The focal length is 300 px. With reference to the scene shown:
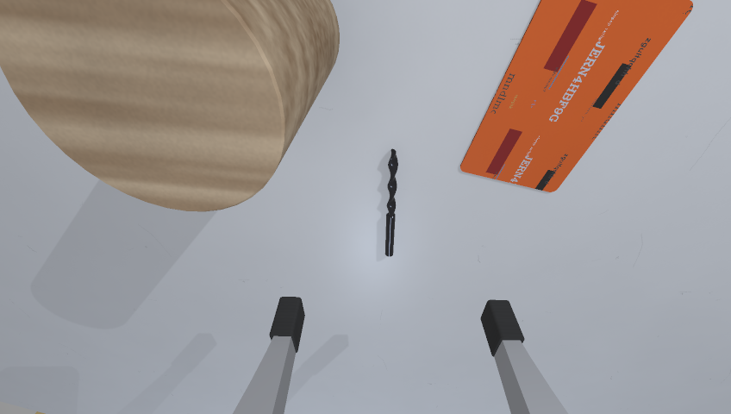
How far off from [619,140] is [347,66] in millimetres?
130

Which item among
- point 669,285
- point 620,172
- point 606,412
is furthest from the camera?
point 606,412

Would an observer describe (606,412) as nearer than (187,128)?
No

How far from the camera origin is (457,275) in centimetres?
20.3

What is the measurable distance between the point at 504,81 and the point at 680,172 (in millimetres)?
107

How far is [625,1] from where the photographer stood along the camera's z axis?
11.0 centimetres

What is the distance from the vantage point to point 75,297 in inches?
9.41

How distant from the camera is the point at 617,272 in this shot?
0.20 metres

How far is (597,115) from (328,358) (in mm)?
269

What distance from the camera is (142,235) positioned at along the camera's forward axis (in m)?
0.19

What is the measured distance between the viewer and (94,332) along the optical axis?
27.1 cm

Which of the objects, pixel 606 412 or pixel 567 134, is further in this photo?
pixel 606 412

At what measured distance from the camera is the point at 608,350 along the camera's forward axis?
0.25m

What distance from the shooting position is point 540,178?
0.15 meters

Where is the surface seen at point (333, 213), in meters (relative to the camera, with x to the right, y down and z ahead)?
(-0.019, 0.004, 0.176)

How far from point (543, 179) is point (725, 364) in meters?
0.28

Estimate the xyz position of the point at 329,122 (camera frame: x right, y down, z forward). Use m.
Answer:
(-0.017, -0.040, 0.143)
